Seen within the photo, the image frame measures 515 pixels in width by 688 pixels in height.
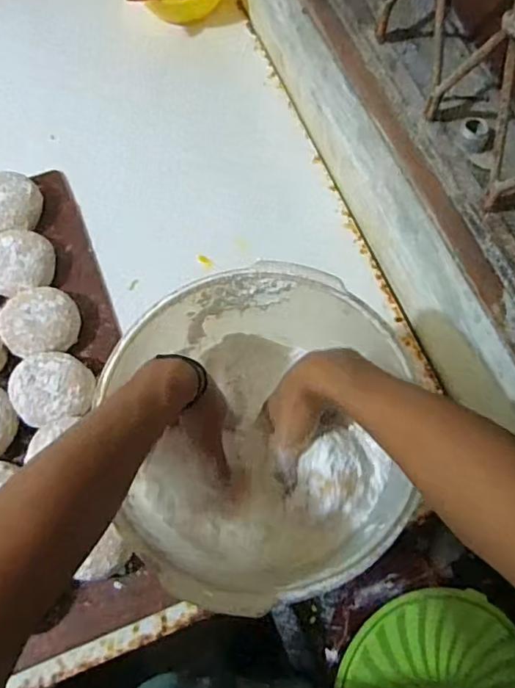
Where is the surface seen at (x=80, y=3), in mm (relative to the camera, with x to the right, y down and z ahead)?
(-274, -527, 878)

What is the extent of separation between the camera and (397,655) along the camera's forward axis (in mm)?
601

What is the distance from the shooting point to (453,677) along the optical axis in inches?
23.78

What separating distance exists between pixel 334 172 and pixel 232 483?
46.8 cm

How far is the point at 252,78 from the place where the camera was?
2.718 feet

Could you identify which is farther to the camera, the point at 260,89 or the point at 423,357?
the point at 260,89

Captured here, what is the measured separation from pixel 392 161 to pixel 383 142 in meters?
0.024

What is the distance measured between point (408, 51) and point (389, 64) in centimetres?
3.5

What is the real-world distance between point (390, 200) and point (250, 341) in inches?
9.18

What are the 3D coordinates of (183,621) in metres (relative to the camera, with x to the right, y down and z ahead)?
(-0.077, 0.290, 0.577)

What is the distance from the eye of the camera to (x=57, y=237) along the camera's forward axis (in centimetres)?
73.4

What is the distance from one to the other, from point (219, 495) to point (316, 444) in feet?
0.309

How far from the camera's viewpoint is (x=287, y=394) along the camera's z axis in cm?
44.4

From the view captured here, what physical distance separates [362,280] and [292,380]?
313 millimetres

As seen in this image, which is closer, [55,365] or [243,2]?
[55,365]

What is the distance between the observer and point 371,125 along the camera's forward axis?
0.608 m

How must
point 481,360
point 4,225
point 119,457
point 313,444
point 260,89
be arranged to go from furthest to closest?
point 260,89
point 4,225
point 481,360
point 313,444
point 119,457

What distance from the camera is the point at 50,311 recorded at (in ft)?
2.140

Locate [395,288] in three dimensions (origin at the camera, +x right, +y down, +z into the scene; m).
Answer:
(0.175, -0.070, 0.702)

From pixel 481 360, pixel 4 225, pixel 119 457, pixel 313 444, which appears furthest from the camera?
pixel 4 225

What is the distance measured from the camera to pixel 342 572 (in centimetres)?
37.8

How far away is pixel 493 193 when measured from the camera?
0.472 metres

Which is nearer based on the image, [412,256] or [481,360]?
[481,360]
